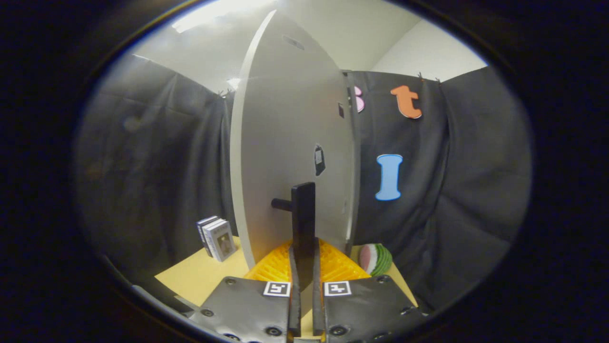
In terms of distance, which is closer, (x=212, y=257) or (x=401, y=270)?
(x=212, y=257)

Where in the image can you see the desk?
[194,276]

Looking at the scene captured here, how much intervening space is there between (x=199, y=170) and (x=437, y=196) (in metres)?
1.595

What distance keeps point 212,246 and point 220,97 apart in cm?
118.0

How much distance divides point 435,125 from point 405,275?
146.0cm

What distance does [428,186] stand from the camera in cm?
81.8

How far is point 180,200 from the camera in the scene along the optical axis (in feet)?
2.139

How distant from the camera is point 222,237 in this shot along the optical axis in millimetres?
645

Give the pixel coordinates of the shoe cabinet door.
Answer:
(289, 142)

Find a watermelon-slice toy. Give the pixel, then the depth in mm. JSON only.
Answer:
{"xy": [376, 259], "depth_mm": 603}

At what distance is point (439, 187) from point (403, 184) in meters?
0.305

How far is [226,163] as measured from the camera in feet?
3.222

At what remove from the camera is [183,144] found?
0.680 meters

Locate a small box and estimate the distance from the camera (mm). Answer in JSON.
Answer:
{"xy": [219, 237], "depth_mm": 621}

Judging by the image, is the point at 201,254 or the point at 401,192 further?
the point at 401,192

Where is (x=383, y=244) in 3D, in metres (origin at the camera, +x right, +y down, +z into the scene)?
(0.551, 0.562, 0.961)

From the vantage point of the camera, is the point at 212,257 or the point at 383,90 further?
the point at 383,90

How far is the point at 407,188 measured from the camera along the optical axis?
86.4cm

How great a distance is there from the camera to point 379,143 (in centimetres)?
87.5

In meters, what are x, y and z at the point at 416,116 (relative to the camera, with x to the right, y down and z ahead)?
(0.715, -0.471, 0.778)

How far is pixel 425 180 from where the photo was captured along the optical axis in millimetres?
815
